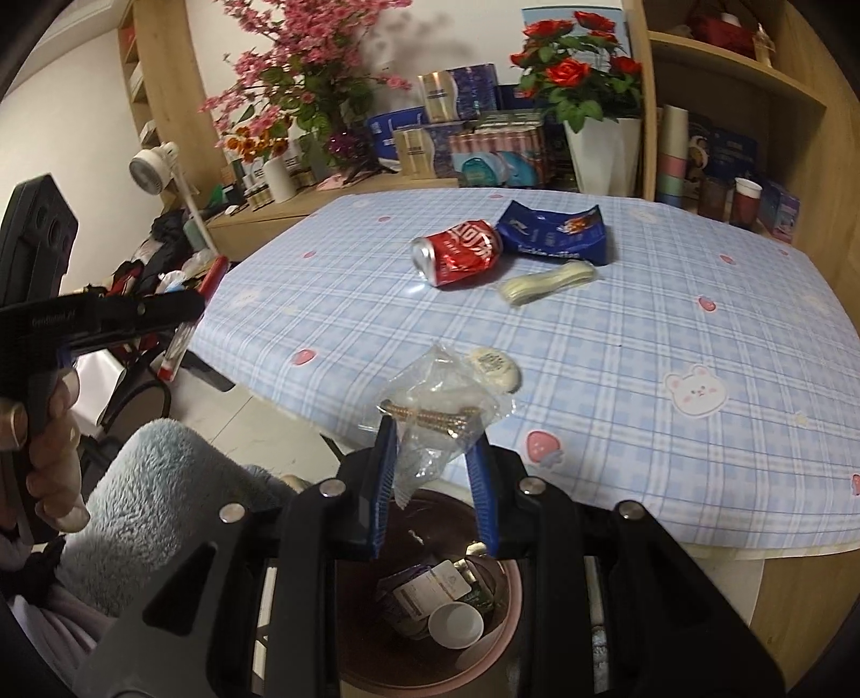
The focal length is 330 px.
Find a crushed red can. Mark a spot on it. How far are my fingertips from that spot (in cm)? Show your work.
Where the fingertips would meet: pixel (433, 435), depth ≈ 12.9 cm
Crushed red can: pixel (464, 251), depth ≈ 38.6 cm
Ahead = object depth - fingertip depth = 38.6 - 12.9 = 25.7 cm
Right of the fingertips ≈ 3.9 cm
Down from the fingertips ≈ -14.9 cm
Straight-line distance = √(ahead² + right² + down²) = √(25.7² + 3.9² + (-14.9)²) = 30.0 cm
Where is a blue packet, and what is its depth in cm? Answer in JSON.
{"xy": [565, 236], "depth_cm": 40.2}
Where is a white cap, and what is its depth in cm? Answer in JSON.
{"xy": [455, 626], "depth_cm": 37.3}
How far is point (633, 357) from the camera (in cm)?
25.8
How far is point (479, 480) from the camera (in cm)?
8.8
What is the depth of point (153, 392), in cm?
116.9
